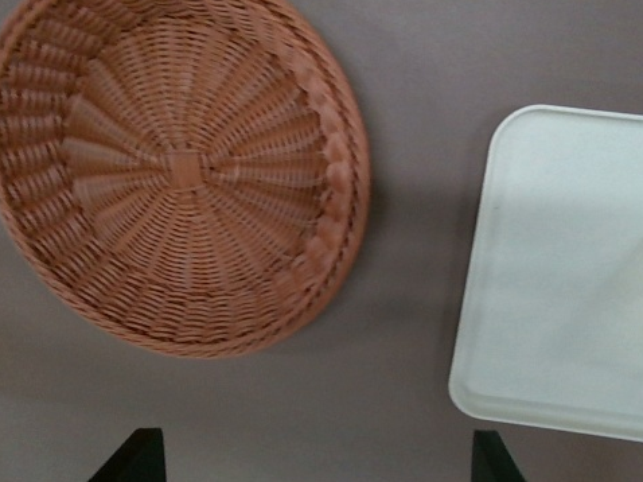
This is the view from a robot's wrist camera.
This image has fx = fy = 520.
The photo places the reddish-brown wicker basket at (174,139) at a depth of 410 mm.
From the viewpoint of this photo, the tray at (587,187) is 392 mm away.
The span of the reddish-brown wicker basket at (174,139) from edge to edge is 286 mm.
